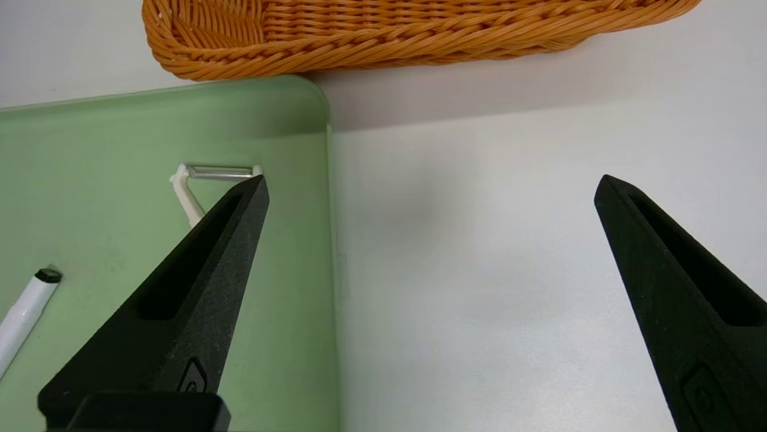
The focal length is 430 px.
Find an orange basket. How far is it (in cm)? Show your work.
Location: (416, 27)
Endpoints: (143, 24), (654, 24)
Span in pixels = 654 - 143 = 511 px
Real span ~ 26.6 cm
Distance from the camera = focal length * real span / span in pixels = 430 * 26.6 / 511 = 22.4 cm
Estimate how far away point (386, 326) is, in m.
0.279
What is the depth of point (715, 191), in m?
0.269
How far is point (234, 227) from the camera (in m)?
0.095
